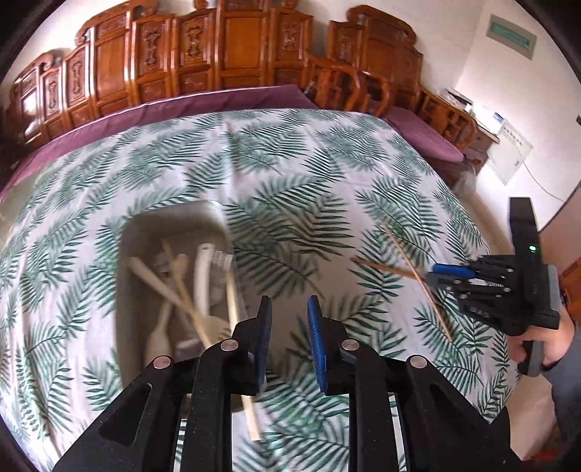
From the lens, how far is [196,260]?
0.241m

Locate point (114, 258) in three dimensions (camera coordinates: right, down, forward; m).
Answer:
(-0.230, 0.015, 0.225)

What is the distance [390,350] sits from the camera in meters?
0.214

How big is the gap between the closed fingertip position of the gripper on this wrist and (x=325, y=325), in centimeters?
3.8

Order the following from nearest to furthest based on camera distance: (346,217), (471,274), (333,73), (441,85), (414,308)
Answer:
1. (471,274)
2. (414,308)
3. (346,217)
4. (333,73)
5. (441,85)

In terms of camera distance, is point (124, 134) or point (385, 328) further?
point (124, 134)

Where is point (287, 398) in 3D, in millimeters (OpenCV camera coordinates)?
(-3, 143, 177)

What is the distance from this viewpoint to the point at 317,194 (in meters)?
0.333

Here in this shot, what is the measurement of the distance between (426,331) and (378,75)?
0.837 metres

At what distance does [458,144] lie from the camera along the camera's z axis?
2.966ft

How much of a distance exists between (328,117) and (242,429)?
0.640 metres

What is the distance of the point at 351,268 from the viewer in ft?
0.878

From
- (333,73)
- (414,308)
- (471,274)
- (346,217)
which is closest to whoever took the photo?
(471,274)

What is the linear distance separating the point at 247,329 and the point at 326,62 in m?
1.013

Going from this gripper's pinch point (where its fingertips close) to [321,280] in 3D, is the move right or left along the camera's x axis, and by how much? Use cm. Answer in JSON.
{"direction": "right", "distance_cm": 3.7}

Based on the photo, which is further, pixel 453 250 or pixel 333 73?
pixel 333 73

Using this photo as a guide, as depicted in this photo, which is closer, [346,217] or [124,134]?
[346,217]

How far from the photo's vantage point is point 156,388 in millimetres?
53

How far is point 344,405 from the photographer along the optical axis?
0.580 feet

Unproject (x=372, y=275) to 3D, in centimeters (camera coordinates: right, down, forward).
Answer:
(10.3, 3.5, 26.6)

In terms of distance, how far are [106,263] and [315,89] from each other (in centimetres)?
104.1

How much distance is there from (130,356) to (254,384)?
0.524ft

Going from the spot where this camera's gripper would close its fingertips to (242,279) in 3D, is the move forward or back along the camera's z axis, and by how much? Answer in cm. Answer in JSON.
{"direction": "forward", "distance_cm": 11.0}

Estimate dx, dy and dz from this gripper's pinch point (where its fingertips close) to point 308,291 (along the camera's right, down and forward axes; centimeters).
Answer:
(2.0, 1.4, 11.3)

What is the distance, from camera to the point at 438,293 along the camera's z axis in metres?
0.264

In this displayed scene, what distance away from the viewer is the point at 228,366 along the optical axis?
0.071 metres

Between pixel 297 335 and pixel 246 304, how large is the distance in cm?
6.2
